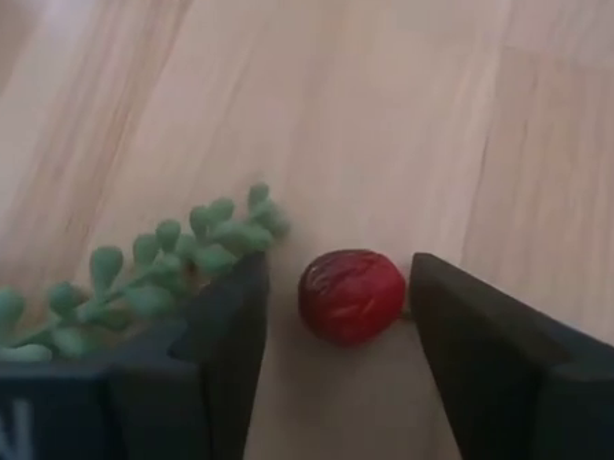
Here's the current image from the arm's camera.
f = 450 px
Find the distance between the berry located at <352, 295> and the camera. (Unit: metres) 0.091 metres
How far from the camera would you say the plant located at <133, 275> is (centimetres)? 10.6 centimetres
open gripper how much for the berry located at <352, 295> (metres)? 0.023 metres
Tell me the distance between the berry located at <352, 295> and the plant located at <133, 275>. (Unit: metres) 0.053 metres
